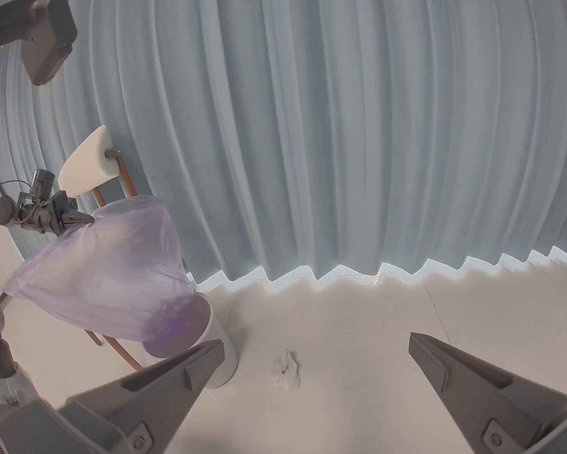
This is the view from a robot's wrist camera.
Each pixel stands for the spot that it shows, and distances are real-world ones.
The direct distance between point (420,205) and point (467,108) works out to 36 centimeters.
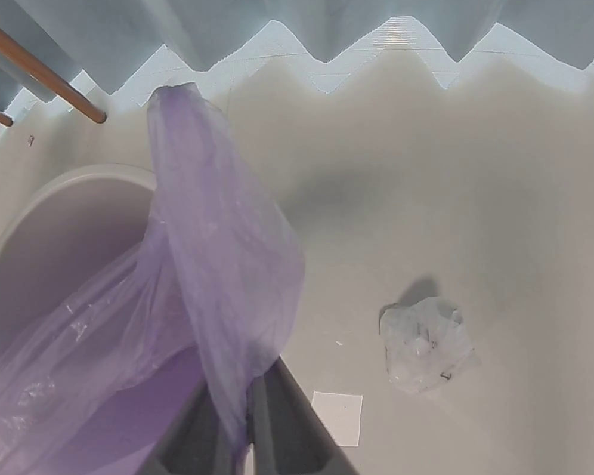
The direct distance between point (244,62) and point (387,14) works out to 26 centimeters.
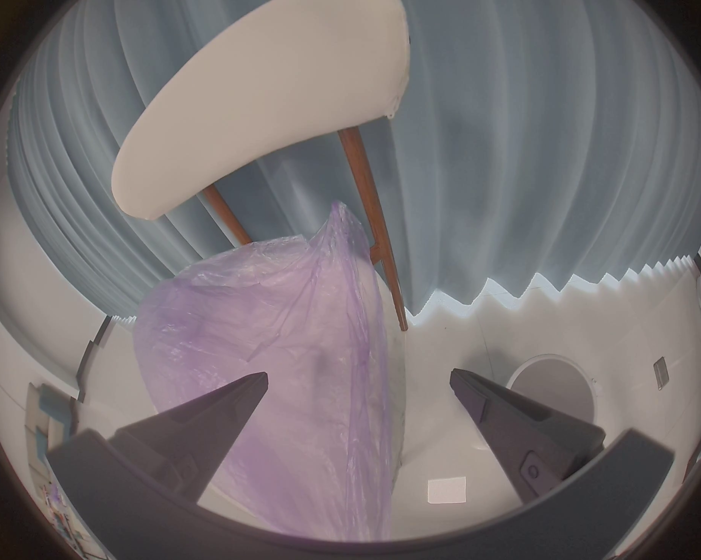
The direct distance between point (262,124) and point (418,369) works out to 69 centimeters.
